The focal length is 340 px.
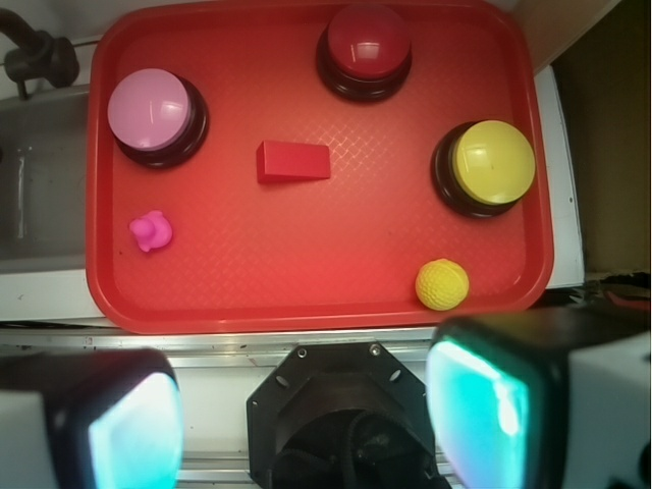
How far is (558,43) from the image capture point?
0.252 m

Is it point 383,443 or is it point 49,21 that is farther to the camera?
point 49,21

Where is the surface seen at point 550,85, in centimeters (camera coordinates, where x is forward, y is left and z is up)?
(30.6, -23.5, 16.0)

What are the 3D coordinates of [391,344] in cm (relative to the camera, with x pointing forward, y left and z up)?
(27.8, -6.8, -7.9)

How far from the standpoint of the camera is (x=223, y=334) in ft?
0.913

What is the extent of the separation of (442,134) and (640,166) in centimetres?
16.1

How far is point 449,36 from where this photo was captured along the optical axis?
0.303 m

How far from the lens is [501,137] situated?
26.3 cm

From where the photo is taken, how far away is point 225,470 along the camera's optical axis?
0.932 feet

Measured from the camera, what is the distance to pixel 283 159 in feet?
0.897

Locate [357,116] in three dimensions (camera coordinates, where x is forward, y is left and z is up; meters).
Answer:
(0.297, -0.042, 0.118)

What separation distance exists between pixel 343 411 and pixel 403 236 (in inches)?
6.01

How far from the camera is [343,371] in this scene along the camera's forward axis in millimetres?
264

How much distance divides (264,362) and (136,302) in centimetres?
12.2

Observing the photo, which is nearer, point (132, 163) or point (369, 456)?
point (369, 456)

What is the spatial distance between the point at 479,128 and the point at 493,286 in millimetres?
135

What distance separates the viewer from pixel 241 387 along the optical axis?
0.928 ft

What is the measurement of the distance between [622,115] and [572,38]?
0.078 meters

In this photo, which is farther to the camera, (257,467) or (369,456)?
(257,467)

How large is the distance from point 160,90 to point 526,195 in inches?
12.70

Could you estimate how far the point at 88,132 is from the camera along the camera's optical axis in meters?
0.278
